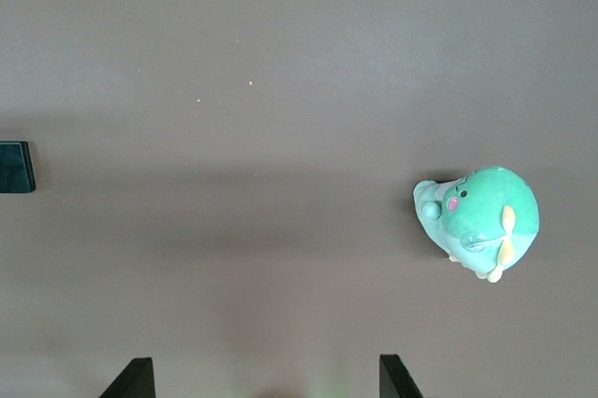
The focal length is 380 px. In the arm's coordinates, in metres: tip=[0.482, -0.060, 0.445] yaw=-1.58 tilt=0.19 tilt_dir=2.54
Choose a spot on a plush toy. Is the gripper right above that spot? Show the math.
Plush toy: pixel (480, 217)
Going straight down, the gripper lands at: (314, 182)
Offset right in the image ≈ 0.190 m
Offset up in the image ≈ -0.006 m
Image right, in the arm's axes = (cos(yaw), sin(yaw)) = (cos(-1.58), sin(-1.58)) = (-0.009, -1.000)
Image up, in the arm's axes = (-sin(yaw), cos(yaw)) = (1.000, -0.009)
Move = offset right × image right + offset up × image up = 0.190 × (-0.009, -1.000) + (-0.006) × (1.000, -0.009) = (-0.008, -0.190) m
Target = tip + move = (0.482, -0.060) + (-0.008, -0.190) = (0.474, -0.250) m
Distance to move = √((-0.008)² + (-0.190)²) = 0.190 m
Lined up (within 0.02 m)? 0.190 ≥ 0.02, so no
